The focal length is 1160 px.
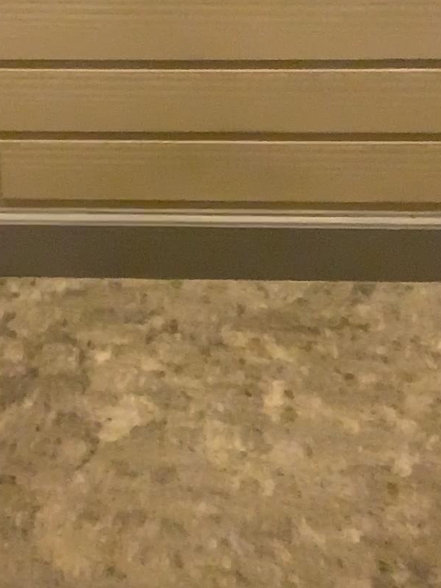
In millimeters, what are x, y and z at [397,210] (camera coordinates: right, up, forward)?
(736, 346, 4837)

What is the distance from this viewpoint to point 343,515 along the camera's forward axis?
3.60 metres

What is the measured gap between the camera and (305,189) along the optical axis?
481 centimetres

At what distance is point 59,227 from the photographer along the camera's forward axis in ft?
16.1

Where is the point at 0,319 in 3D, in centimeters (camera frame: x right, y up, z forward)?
(-89, -10, 467)

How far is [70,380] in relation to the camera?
4.28 meters

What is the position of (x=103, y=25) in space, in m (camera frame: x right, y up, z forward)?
(-0.46, 1.05, 4.50)

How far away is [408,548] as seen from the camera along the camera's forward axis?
137 inches

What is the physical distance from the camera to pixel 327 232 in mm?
4889

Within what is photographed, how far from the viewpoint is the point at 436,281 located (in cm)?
490

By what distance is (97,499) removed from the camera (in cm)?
366

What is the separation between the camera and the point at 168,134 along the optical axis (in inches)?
185
